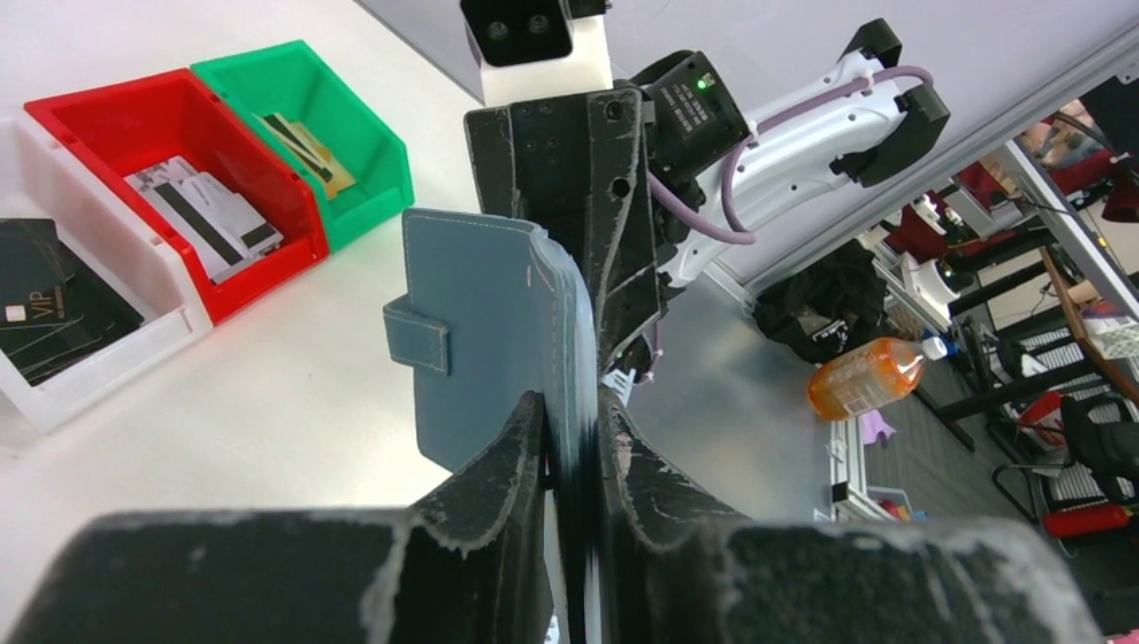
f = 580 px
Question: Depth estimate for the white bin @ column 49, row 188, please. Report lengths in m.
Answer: 0.405

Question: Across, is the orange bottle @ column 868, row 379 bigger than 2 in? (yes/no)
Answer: yes

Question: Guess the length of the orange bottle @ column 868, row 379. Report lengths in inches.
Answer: 8.3

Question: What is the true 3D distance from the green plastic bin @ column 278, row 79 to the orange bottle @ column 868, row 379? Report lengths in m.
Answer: 0.848

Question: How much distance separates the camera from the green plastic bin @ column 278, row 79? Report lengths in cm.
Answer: 55.1

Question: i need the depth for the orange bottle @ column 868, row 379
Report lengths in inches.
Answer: 34.1

